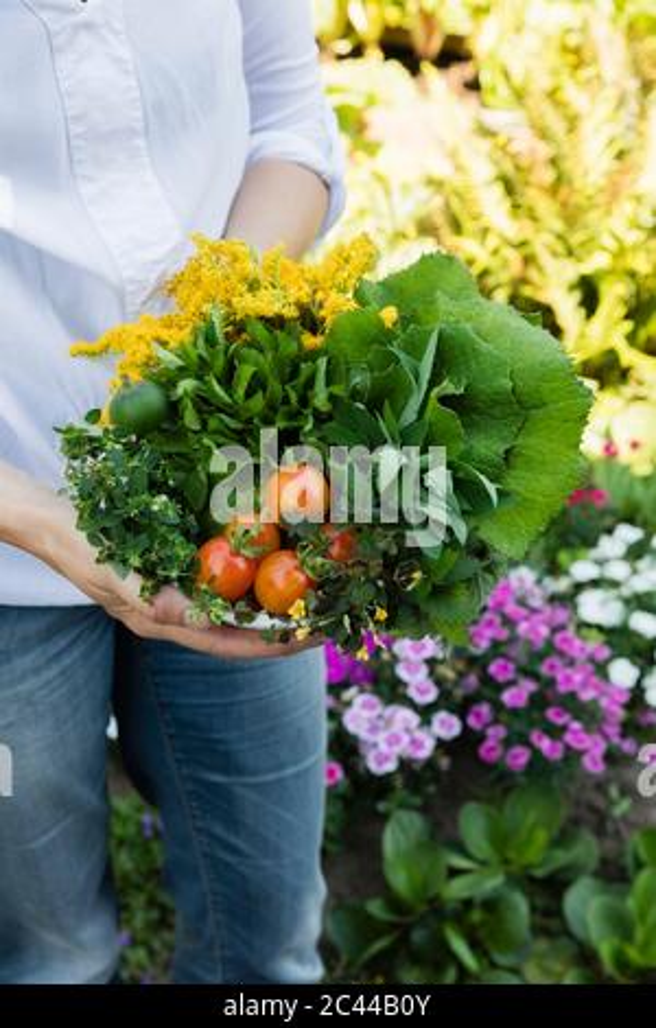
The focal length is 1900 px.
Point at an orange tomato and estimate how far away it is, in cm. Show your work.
Pixel: (226, 569)
Edges: (204, 543), (246, 593)
Apparent size = √((246 - 204)² + (593 - 543)²) = 65 px
Actual size ≈ 5.0 cm
Distance = focal length × actual size / apparent size = 1900 × 5.0 / 65 = 146.2 cm
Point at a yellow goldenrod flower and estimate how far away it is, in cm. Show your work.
Pixel: (239, 298)
Edges: (71, 348), (375, 259)
Apparent size = √((375 - 71)² + (348 - 259)²) = 317 px
Actual size ≈ 24.8 cm
Distance = focal length × actual size / apparent size = 1900 × 24.8 / 317 = 148.6 cm
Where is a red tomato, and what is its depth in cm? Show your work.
Pixel: (296, 495)
Edges: (263, 499), (329, 488)
Apparent size = √((329 - 263)² + (499 - 488)²) = 67 px
Actual size ≈ 5.0 cm
Distance = focal length × actual size / apparent size = 1900 × 5.0 / 67 = 141.8 cm
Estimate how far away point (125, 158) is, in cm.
153.2
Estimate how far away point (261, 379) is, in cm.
145.9
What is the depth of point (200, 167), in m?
1.598
